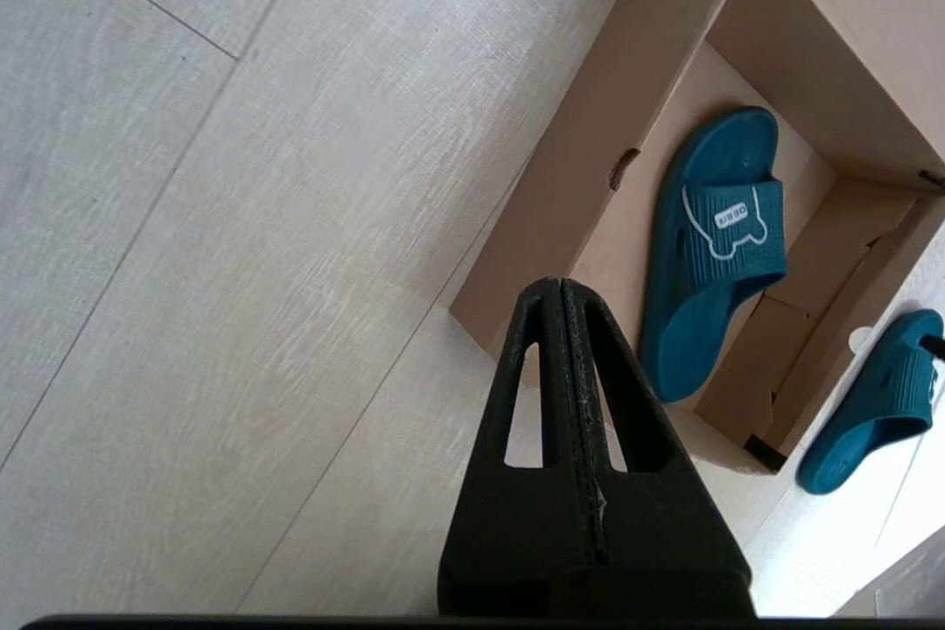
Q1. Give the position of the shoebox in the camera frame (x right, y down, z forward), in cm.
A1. 29.7, -17.7, 43.6

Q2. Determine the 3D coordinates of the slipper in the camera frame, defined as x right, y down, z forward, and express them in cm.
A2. 17.8, -5.2, 48.4

